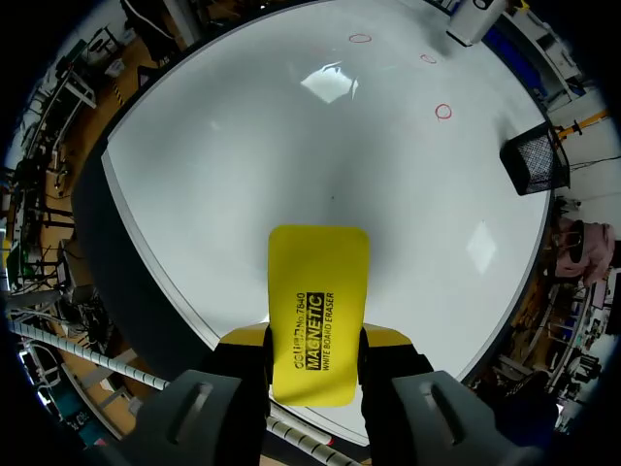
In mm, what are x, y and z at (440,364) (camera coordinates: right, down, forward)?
(141, 143, 167)

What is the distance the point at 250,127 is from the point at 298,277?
153mm

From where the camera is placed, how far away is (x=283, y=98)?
168mm

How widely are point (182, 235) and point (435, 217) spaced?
0.24m

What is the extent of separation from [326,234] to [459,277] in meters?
0.17

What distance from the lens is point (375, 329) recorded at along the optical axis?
0.295 feet

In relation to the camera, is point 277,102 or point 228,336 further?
point 277,102

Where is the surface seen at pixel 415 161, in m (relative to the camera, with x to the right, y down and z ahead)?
(0.097, -0.074, 0.172)

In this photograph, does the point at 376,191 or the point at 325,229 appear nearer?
the point at 325,229

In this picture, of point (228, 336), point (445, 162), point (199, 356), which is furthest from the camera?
point (445, 162)

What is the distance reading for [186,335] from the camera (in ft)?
0.51

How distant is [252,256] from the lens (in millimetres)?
161

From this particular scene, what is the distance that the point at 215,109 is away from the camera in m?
0.16

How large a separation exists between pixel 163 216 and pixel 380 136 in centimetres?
22.3

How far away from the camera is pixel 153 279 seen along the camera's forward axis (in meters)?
0.15

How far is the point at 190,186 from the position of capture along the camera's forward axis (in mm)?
160

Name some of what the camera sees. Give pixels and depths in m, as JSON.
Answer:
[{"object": "yellow eraser", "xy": [319, 282], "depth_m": 0.088}]

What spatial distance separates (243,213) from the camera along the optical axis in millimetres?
162
